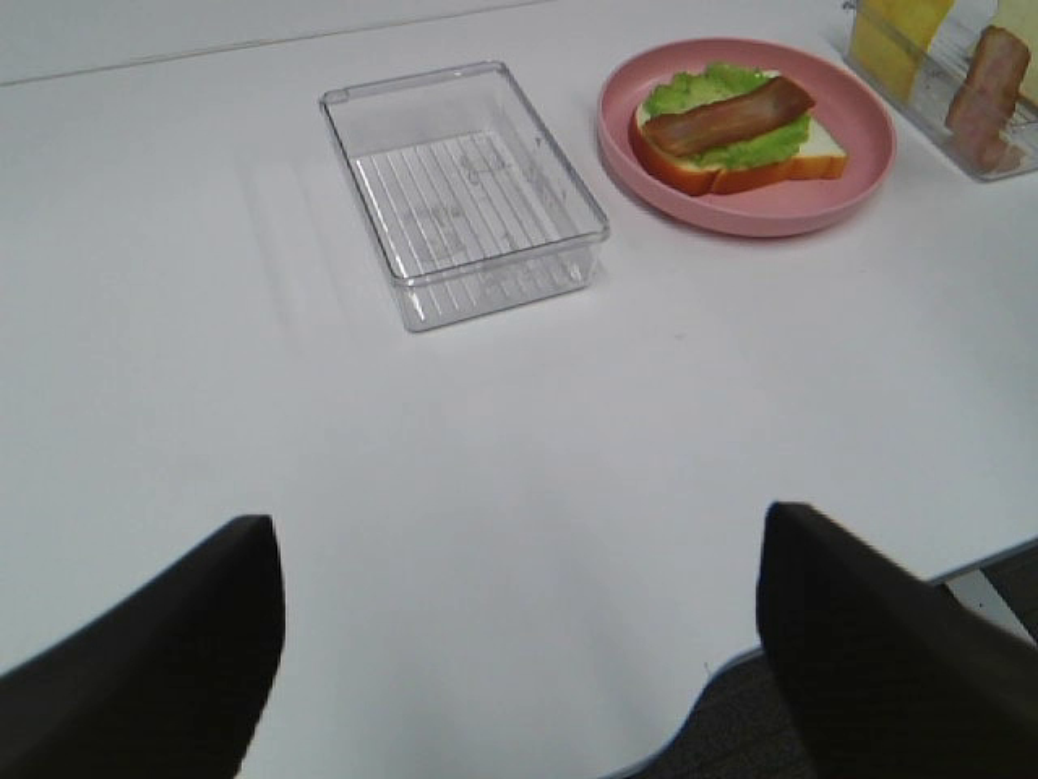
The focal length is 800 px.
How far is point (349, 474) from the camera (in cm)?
41.2
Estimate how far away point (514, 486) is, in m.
0.411
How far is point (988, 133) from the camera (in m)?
0.562
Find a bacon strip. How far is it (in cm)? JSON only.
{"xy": [722, 122], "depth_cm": 56.3}
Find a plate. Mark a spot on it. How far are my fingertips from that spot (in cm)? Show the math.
Where the fingertips would meet: pixel (515, 564), depth ≈ 12.1 cm
Plate: pixel (790, 206), depth ≈ 55.2 cm
Forward = object depth − fingertip depth = 55.2 − 12.1 = 43.1 cm
Right of the fingertips ≈ 18.9 cm
Down from the fingertips ≈ -13.3 cm
Total distance = √(forward² + right² + down²) = √(43.1² + 18.9² + (-13.3)²) = 48.9 cm
